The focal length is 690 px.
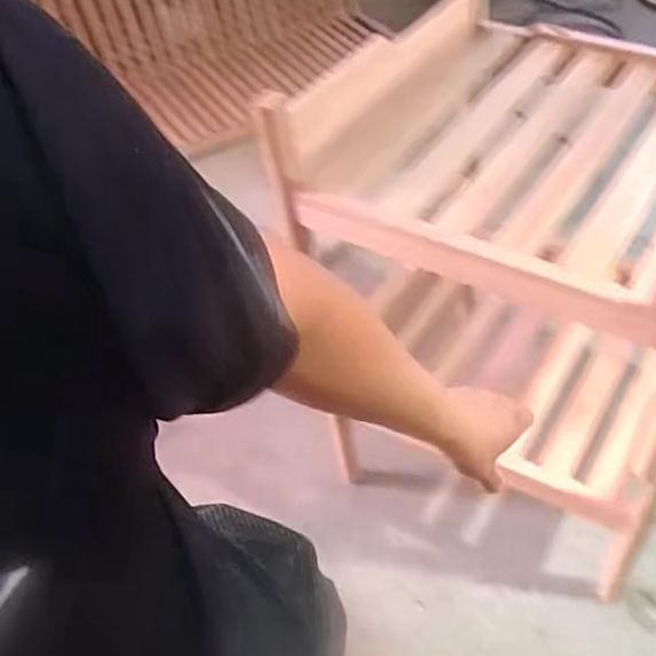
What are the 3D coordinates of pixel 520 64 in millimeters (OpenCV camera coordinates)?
(353, -472, 1270)

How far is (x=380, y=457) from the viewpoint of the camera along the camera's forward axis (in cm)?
158.7

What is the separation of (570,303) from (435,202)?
26.7 centimetres

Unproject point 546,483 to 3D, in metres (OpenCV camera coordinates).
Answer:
(0.393, 0.278, 1.180)

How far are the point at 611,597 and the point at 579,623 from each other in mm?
88

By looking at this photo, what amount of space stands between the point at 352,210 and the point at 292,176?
4.01 inches

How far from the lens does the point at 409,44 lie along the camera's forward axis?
48.68 inches

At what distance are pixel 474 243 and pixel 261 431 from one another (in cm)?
84.2

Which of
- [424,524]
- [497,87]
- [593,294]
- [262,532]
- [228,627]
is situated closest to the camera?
[228,627]

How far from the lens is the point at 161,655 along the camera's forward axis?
37.2 cm

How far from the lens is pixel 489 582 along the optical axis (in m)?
1.382

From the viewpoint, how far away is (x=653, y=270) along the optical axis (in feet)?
2.920

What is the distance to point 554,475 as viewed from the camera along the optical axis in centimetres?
118.6

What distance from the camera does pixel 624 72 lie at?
1215 mm

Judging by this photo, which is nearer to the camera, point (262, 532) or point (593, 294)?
point (262, 532)

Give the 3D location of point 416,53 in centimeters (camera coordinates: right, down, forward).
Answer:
(15.7, -46.4, 122.6)

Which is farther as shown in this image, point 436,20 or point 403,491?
point 403,491

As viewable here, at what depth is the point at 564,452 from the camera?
4.011 ft

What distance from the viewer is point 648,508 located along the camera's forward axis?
41.77 inches

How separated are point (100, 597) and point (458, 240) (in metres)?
0.678

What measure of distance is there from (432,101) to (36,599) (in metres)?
1.021

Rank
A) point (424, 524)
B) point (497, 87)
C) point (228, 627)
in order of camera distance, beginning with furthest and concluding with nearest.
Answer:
point (424, 524) → point (497, 87) → point (228, 627)
